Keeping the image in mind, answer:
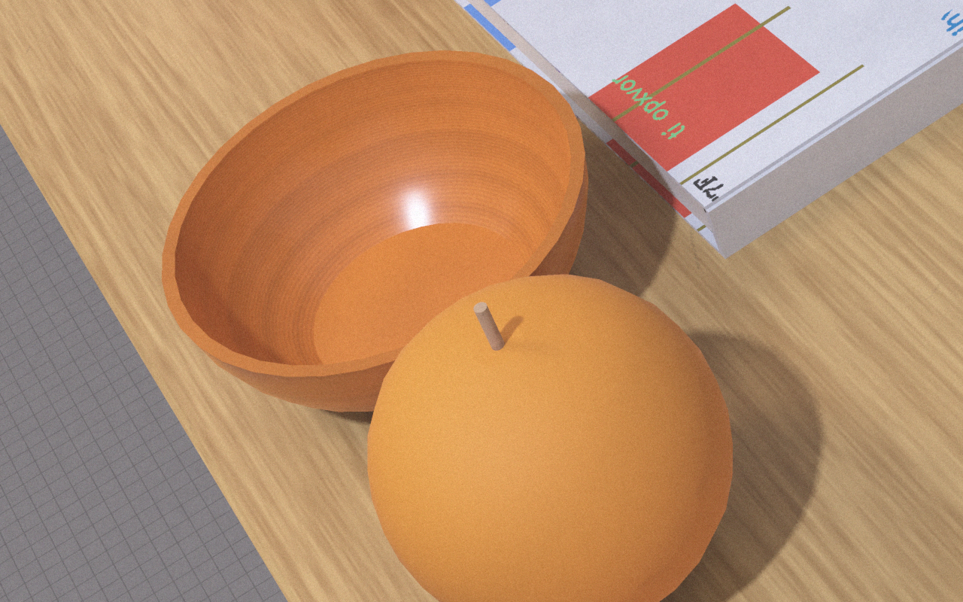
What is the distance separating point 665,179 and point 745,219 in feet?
0.085

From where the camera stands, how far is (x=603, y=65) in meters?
0.571

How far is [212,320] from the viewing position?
21.34 inches

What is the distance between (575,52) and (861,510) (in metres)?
0.144

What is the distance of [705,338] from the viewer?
526mm

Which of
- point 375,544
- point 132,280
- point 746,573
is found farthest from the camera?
point 132,280

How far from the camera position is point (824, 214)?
540 mm

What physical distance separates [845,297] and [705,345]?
30 millimetres

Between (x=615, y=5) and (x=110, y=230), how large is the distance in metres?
0.133

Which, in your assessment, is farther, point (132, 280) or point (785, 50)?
point (132, 280)

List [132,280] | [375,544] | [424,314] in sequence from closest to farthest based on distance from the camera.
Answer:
1. [375,544]
2. [424,314]
3. [132,280]

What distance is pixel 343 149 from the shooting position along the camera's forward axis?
572 mm

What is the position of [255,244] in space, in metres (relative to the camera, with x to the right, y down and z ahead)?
(-0.050, -0.013, 0.564)

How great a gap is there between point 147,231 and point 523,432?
190 mm

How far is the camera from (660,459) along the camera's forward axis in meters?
0.447

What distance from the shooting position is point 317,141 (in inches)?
22.46

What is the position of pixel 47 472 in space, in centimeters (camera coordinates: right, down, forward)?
(-32.7, 12.9, 191.8)

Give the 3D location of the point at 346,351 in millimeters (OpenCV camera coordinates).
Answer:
(-29, 11, 552)

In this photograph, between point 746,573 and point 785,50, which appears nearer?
point 746,573

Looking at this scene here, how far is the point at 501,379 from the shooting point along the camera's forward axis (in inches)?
17.66

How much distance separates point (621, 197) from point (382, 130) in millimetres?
56

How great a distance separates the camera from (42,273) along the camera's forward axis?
2081 mm
